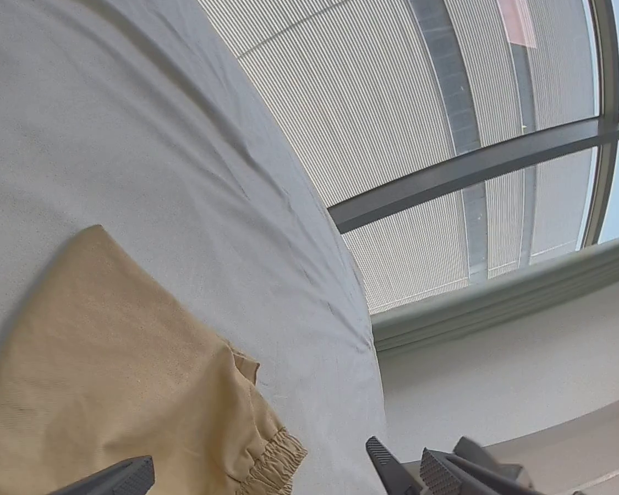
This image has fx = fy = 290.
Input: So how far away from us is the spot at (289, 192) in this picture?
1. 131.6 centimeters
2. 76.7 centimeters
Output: 2.
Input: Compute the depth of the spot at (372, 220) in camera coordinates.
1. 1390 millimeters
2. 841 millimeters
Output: 1.
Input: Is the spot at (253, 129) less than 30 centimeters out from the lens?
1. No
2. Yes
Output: 1.
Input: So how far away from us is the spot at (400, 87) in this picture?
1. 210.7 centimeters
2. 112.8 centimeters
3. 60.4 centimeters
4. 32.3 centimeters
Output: 2.
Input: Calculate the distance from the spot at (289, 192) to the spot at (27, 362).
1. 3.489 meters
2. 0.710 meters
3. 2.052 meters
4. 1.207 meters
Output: 2.
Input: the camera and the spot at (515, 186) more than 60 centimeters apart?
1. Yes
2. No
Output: 1.
